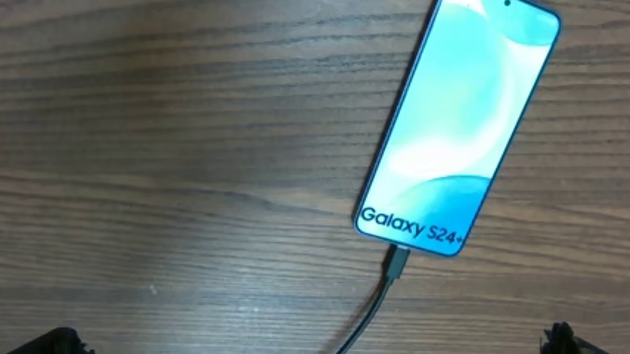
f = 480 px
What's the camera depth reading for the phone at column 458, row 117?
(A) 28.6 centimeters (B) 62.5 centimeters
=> (A)
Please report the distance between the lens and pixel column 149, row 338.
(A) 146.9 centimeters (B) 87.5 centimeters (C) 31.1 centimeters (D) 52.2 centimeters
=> (C)
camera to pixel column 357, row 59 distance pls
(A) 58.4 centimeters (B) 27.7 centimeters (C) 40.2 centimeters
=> (B)
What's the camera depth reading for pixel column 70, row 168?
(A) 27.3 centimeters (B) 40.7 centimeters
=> (A)
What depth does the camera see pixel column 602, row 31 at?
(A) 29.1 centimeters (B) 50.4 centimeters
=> (A)
